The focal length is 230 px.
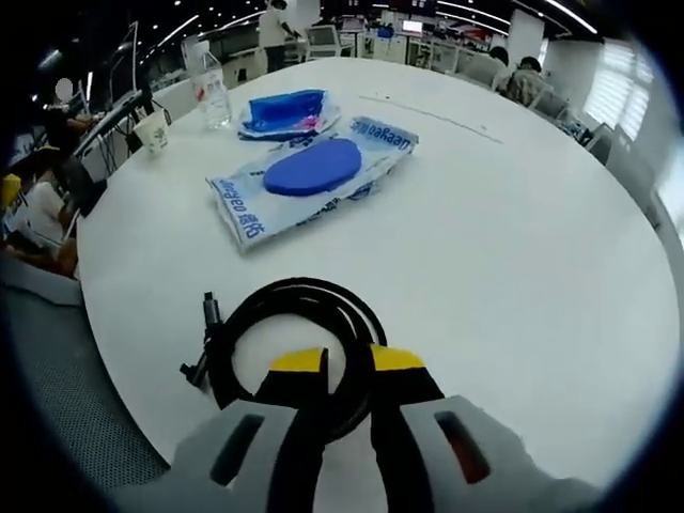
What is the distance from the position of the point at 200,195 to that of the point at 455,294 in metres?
0.272

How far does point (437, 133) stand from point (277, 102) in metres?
0.243

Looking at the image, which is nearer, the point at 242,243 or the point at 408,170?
the point at 242,243

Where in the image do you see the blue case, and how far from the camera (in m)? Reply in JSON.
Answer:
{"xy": [284, 112], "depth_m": 0.276}

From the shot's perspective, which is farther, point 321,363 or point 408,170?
point 408,170

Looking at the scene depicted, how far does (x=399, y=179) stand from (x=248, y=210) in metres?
0.149

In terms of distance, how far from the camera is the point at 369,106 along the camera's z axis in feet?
1.113

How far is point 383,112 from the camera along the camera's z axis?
0.323 m

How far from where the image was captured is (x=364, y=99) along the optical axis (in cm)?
36.1

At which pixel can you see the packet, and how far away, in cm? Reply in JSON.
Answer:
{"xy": [242, 212], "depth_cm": 18.0}

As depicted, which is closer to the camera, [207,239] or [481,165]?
[207,239]

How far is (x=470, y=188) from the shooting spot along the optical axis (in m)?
0.214

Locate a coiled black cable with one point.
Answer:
(291,340)

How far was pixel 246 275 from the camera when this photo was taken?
0.158 m

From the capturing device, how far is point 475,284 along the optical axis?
0.151 metres

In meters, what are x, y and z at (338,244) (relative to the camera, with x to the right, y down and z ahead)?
(-0.006, -0.007, 0.173)

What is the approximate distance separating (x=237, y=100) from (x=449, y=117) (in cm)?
47.7

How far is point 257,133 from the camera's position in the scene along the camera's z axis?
27.5 centimetres

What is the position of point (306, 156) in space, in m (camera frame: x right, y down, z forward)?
(-0.043, -0.103, 0.225)

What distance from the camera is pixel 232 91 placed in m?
0.488

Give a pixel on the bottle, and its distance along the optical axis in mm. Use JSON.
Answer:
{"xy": [214, 94], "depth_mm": 262}
